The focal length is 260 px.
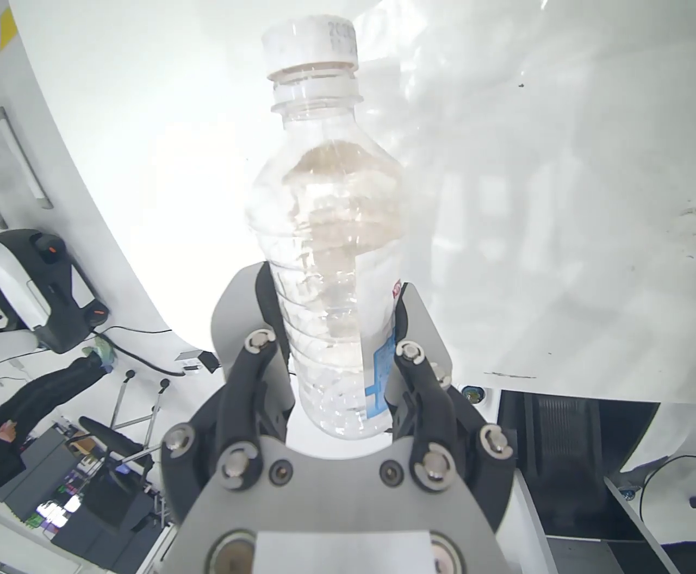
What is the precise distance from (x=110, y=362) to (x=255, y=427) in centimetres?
234.4

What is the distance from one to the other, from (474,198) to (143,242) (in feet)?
0.931

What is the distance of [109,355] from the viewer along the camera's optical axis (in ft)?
5.564

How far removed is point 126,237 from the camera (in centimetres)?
24.7

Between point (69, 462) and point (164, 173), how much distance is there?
4.614 m

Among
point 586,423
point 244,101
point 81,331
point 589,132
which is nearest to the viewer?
point 589,132

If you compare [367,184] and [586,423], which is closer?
[367,184]

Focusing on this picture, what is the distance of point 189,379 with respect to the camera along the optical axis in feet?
5.252

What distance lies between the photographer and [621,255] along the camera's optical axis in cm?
13.4

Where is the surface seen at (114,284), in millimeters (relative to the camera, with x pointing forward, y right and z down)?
(1304, -1172, -32)

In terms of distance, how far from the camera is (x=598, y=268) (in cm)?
14.1

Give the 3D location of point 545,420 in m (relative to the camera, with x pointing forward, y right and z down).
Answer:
(0.605, 0.507, 0.320)

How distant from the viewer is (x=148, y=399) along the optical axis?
1.889m

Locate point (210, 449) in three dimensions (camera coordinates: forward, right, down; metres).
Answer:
(0.072, -0.036, 0.045)

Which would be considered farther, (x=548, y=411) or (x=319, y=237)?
(x=548, y=411)

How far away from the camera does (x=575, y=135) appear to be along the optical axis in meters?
0.114

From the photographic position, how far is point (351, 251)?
9.0 centimetres

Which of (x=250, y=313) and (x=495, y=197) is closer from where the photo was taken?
(x=250, y=313)

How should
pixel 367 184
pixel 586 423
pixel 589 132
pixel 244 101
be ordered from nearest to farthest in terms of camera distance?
1. pixel 367 184
2. pixel 589 132
3. pixel 244 101
4. pixel 586 423

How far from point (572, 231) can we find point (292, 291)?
0.507 ft

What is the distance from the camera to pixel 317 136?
0.086m

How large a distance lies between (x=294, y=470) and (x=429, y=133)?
15.6 centimetres

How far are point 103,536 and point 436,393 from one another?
4.918m
